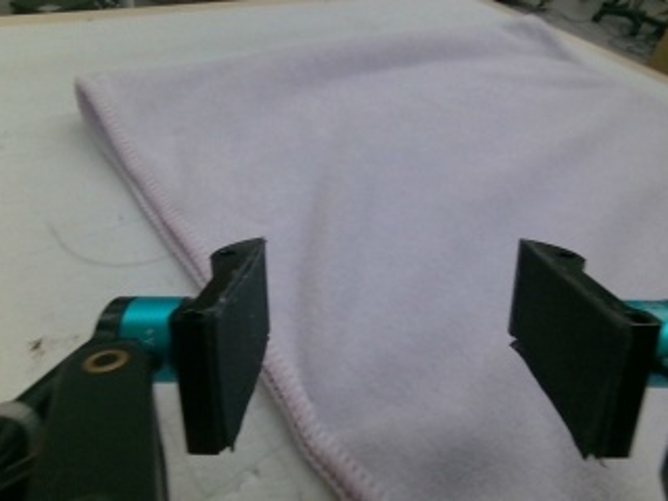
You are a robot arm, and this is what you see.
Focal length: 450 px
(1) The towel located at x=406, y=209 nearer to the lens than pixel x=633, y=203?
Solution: yes
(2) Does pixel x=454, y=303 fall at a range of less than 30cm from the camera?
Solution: yes
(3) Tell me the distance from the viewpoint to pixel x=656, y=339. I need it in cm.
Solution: Estimated at 7cm.
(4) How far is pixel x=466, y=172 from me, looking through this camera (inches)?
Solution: 9in or so.
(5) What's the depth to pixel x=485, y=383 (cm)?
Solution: Around 15cm.
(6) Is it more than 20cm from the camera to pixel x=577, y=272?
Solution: no
